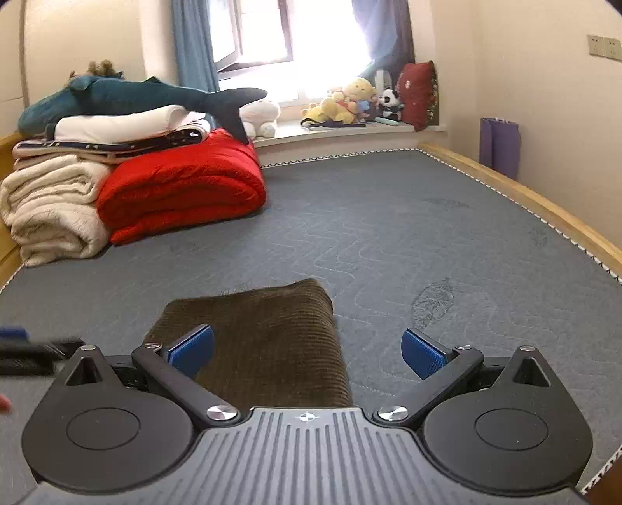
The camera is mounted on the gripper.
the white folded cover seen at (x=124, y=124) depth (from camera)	829 mm
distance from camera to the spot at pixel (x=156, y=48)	1222 mm
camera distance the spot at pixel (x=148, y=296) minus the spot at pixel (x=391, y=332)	175 mm
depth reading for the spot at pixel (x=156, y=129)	845 mm
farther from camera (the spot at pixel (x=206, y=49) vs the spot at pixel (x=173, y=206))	the spot at pixel (x=206, y=49)
